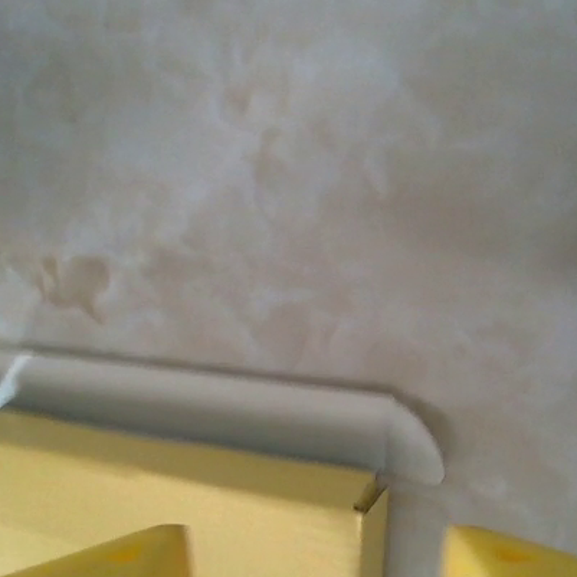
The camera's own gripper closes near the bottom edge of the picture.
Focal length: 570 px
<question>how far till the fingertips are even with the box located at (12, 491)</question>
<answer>0.102 m</answer>
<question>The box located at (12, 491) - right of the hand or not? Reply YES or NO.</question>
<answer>NO</answer>
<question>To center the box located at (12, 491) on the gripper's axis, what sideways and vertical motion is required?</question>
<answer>left 0.117 m, down 0.075 m</answer>
